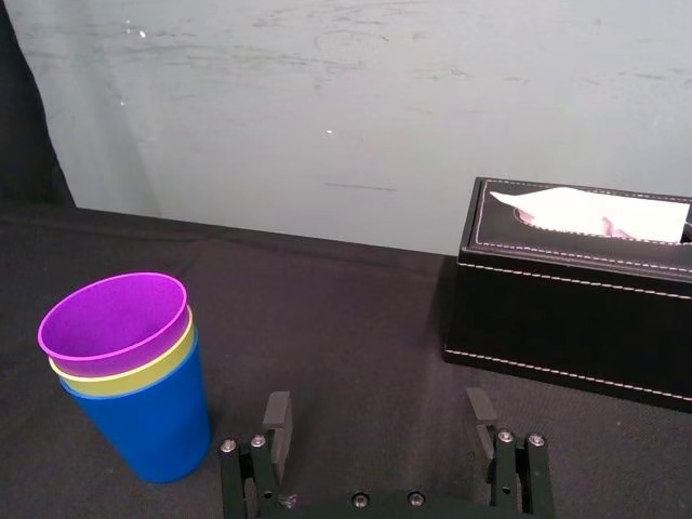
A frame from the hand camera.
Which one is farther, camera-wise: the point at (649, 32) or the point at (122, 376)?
the point at (649, 32)
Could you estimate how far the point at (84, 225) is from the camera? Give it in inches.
approx. 19.9 inches
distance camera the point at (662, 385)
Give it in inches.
approx. 10.4 inches
